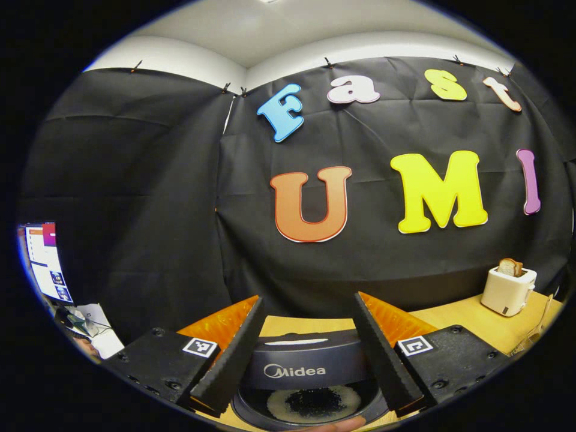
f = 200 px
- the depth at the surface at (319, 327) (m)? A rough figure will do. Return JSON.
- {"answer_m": 0.55}
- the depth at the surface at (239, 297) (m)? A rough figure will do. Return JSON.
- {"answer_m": 0.77}
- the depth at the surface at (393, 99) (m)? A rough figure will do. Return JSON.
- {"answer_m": 0.51}
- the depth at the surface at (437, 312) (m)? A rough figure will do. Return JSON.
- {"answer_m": 0.42}
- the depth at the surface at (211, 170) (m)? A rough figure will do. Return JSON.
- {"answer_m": 0.82}
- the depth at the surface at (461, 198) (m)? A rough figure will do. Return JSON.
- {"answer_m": 0.40}
